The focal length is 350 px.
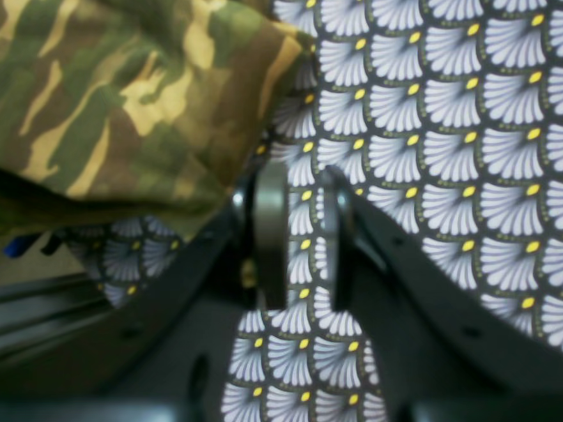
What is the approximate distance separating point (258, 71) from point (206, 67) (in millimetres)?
24

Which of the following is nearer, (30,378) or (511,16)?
(30,378)

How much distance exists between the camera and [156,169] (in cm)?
17.1

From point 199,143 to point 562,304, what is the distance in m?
0.186

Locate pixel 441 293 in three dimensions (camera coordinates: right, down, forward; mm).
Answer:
(31, 16, 65)

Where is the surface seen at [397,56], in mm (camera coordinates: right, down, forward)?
(60, -79, 176)

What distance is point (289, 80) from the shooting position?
6.80 inches

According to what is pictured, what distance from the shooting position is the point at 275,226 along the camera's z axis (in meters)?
0.090

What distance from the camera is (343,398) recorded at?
0.601 ft

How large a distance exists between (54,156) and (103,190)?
0.097 feet

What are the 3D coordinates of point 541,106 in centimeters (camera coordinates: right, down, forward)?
(12.2, -4.9, 15.6)

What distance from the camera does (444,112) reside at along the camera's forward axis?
6.65 inches

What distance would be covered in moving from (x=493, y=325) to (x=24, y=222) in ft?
0.817

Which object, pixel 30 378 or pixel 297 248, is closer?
pixel 30 378

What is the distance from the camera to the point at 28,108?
0.573 ft

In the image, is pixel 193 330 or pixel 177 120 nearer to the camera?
pixel 193 330

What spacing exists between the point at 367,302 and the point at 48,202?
0.666 ft

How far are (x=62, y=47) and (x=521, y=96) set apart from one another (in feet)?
0.719

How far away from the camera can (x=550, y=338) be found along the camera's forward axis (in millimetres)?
154

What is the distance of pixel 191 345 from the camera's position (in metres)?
0.068

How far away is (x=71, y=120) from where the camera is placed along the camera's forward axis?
172 mm
